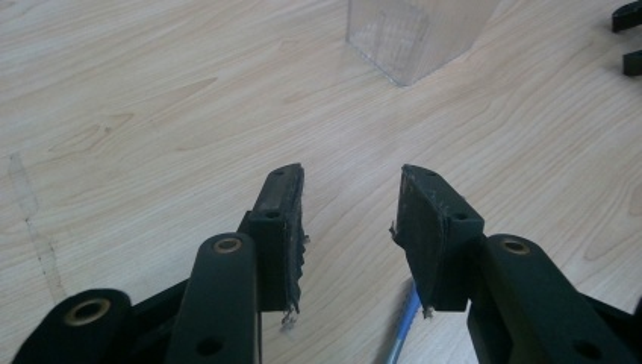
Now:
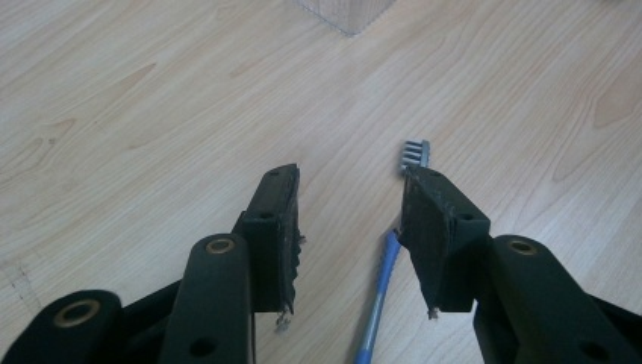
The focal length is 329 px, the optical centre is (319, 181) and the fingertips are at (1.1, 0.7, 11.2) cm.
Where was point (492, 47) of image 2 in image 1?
[534, 121]
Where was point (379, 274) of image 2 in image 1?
[401, 319]
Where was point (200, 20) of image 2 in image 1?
[264, 48]
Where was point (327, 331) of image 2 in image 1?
out of view
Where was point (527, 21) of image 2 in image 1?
[569, 103]
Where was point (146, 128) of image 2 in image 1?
[196, 134]
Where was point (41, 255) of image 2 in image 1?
[73, 234]
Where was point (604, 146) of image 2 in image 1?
[638, 234]
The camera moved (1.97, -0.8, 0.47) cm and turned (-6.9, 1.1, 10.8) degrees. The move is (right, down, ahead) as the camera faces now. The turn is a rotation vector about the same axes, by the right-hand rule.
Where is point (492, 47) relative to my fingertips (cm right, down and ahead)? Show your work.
Match in image 1: (534, 121)
Lens distortion: small
With the camera's turn undone = (534, 121) rotated by (6.9, -1.1, -10.8) degrees = (514, 40)
Shift in x = 514 - 492 = 22 px
Pixels from centre = 514 - 319 = 195 px
Depth = (focal length * move right - pixels from centre * move ahead) / shift = (329 * 1.97 - 195 * 0.47) / 22 = (648.13 - 91.65) / 22 = 556.48 / 22 = 25.3 cm
Right of the camera: about 13.5 cm
Down from the camera: about -10.4 cm
Offset = (right, down, depth) - fingertips = (13.5, -10.4, 25.3) - (1.1, 0.7, 11.2) = (12.4, -11.1, 14.1) cm
Between the fingers? no
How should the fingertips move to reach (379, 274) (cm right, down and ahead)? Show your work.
Match in image 1: (401, 319)
Lens distortion: small
With the camera's turn undone = (401, 319) rotated by (6.9, -1.1, -10.8) degrees = (411, 258)
Shift in x = 411 - 379 = 32 px
Pixels from centre = 411 - 319 = 92 px
Depth = (focal length * move right - pixels from centre * move ahead) / shift = (329 * 1.97 - 92 * 0.47) / 32 = (648.13 - 43.24) / 32 = 604.89 / 32 = 18.9 cm
Right of the camera = (x - centre x) * depth / focal length = (379 - 319) * 18.9 / 329 = 3.4 cm
Down from the camera = (y - centre y) * depth / focal length = (274 - 181) * 18.9 / 329 = 5.3 cm
Offset = (right, down, depth) - fingertips = (3.4, 5.3, 18.9) - (1.1, 0.7, 11.2) = (2.3, 4.6, 7.7) cm
Between the fingers? no
